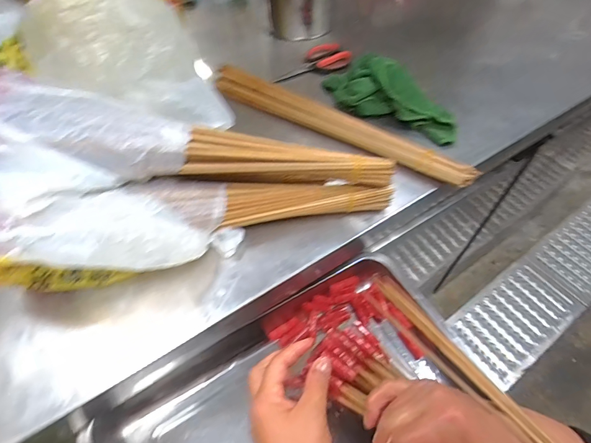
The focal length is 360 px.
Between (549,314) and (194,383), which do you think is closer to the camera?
(194,383)

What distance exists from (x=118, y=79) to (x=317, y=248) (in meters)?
0.279

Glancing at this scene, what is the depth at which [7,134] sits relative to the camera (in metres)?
0.304

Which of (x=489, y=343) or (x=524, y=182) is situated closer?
(x=524, y=182)

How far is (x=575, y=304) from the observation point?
1.296m

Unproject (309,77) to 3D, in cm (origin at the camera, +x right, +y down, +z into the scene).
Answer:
(2.4, -24.1, 61.0)

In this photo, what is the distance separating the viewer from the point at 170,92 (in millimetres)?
399

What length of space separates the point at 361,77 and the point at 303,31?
0.762ft

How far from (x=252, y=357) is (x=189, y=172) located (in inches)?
8.99

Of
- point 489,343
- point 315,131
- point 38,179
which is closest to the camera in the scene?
point 38,179

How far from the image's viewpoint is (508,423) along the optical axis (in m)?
0.284

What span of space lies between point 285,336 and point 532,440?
0.854 feet

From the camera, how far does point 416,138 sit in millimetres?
524

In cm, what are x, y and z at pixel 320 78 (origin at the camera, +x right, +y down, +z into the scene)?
(4.1, -23.8, 60.4)

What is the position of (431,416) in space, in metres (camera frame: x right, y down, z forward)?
(0.101, 0.145, 0.268)

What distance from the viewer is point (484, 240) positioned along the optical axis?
52.86 inches

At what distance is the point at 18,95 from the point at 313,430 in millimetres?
376

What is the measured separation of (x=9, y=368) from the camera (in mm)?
334

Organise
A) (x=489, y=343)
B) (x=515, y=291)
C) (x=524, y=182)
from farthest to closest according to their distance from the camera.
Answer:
1. (x=515, y=291)
2. (x=489, y=343)
3. (x=524, y=182)

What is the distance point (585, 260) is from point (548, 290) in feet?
0.987

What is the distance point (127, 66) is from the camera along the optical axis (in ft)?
1.267

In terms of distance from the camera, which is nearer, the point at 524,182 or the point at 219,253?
the point at 219,253

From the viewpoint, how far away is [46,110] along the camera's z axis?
32.6 centimetres
